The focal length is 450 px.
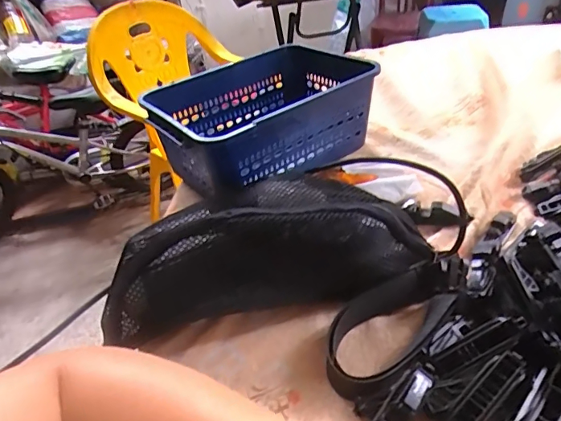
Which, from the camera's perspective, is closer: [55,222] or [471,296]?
[471,296]

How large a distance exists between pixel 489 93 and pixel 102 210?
5.419 ft

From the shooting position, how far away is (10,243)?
1764mm

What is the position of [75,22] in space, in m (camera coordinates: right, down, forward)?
(-1.055, -0.968, 2.306)

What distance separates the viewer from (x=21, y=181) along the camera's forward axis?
72.25 inches

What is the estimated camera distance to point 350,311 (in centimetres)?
34.5

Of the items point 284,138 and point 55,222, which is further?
point 55,222

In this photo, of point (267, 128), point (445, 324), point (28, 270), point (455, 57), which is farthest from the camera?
point (28, 270)

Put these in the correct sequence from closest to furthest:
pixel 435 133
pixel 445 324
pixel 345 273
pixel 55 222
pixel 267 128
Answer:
pixel 445 324, pixel 345 273, pixel 267 128, pixel 435 133, pixel 55 222

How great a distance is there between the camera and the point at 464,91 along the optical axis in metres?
0.69

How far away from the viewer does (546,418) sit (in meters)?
0.27

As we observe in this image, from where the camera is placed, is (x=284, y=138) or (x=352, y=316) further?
(x=284, y=138)

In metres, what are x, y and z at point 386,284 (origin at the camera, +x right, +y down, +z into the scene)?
(0.084, 0.059, 0.356)

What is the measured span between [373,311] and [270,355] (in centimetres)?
8.9

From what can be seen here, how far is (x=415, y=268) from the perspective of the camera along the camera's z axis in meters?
0.37

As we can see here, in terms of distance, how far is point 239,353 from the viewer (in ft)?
1.12

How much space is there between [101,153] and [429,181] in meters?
1.60

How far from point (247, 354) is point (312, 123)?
0.894 ft

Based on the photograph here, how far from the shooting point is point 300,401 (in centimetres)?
30.9

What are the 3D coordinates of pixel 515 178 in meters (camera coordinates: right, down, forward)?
(0.259, -0.035, 0.492)

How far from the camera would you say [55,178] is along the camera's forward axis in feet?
6.03

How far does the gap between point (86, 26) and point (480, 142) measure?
233.9cm

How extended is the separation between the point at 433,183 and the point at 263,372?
304 mm
